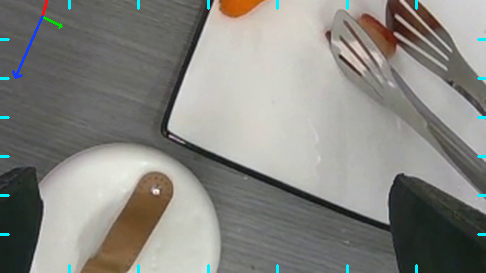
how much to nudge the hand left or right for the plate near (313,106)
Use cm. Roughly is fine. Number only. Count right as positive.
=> +6
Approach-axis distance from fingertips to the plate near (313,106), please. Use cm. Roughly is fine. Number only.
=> 15
